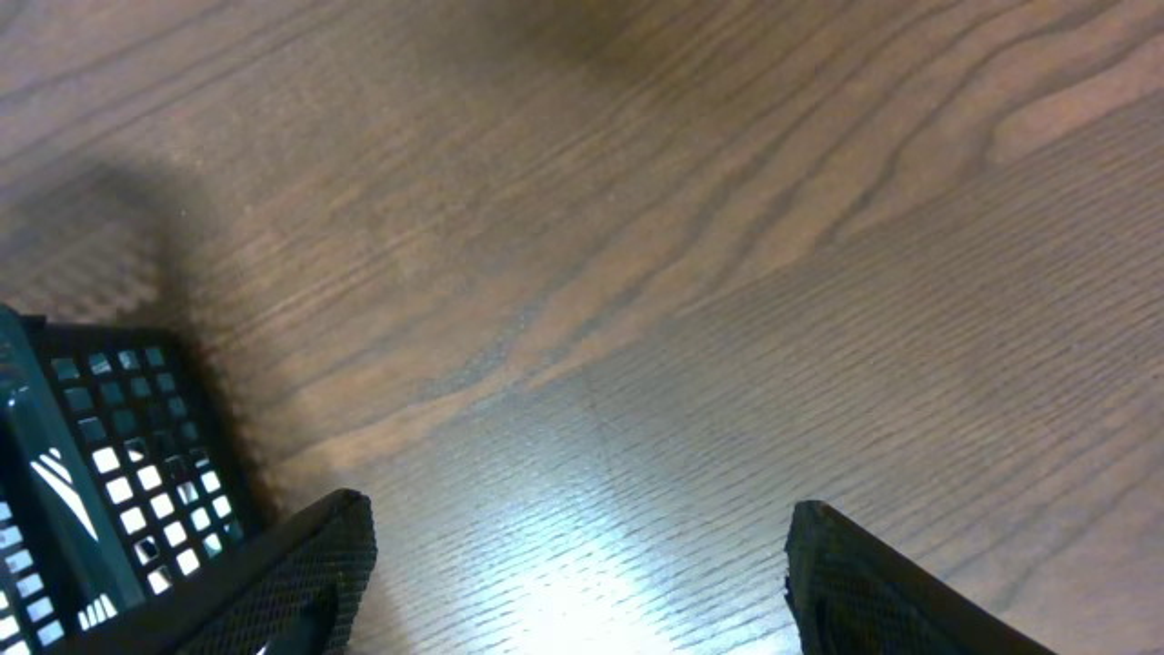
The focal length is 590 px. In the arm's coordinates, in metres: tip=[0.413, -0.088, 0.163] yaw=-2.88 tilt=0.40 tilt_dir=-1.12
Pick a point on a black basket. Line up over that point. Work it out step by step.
Black basket: at (128, 506)
Spot straight below the gripper: (608, 387)
Error right in the picture ≈ -0.172 m
Error up in the picture ≈ -0.036 m
Picture right, in the arm's axes = (cos(yaw), sin(yaw)) = (cos(-2.88), sin(-2.88)) = (-0.966, -0.259)
Picture up, in the arm's axes = (-sin(yaw), cos(yaw)) = (0.259, -0.966)
Move = error right × picture right + error up × picture up = -0.172 × (-0.966, -0.259) + (-0.036) × (0.259, -0.966) = (0.157, 0.079) m
New position = tip + move = (0.413, -0.088) + (0.157, 0.079) = (0.570, -0.009) m
Distance to move = √(0.157² + 0.079²) = 0.176 m
Already lined up (within 0.02 m)? 0.176 ≥ 0.02, so no
